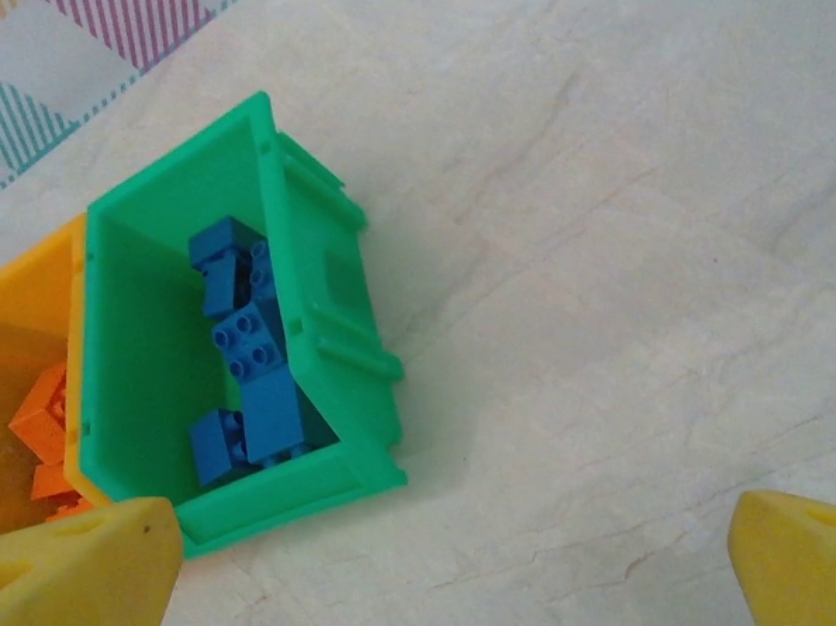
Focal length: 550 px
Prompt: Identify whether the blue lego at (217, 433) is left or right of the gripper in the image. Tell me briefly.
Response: Hmm, left.

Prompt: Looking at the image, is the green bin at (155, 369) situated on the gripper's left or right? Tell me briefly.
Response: Left for the green bin.

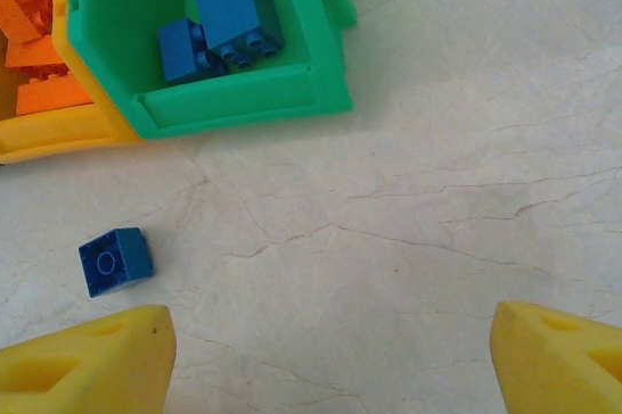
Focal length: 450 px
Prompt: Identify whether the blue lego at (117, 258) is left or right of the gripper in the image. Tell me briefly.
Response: Hmm, left.

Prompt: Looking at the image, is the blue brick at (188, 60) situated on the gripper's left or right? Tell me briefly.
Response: Left for the blue brick at (188, 60).

